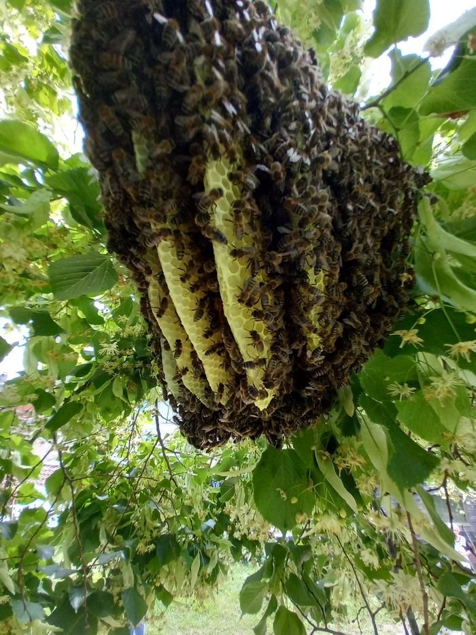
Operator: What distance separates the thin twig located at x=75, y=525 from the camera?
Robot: Around 18.6 inches.
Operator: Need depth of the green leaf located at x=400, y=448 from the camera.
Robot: 12.7 inches from the camera.
